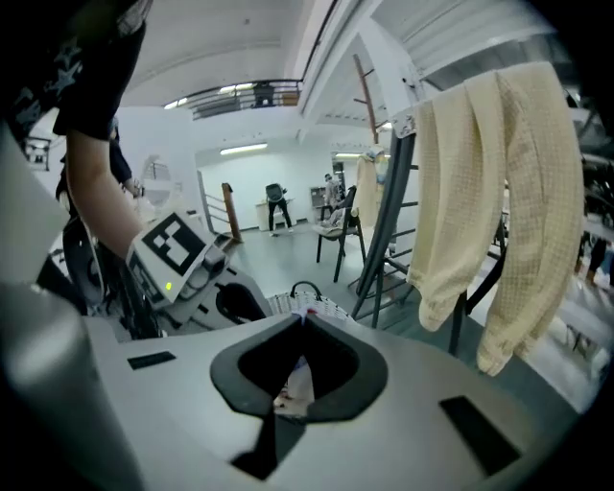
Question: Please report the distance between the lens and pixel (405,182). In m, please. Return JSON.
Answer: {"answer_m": 0.27}

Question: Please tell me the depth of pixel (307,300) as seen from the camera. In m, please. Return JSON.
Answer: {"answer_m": 0.50}

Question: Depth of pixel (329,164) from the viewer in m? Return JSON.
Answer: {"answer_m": 4.22}

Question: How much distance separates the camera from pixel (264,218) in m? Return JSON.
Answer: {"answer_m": 3.74}

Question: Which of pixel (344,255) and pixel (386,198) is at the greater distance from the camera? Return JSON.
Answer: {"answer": "pixel (344,255)"}

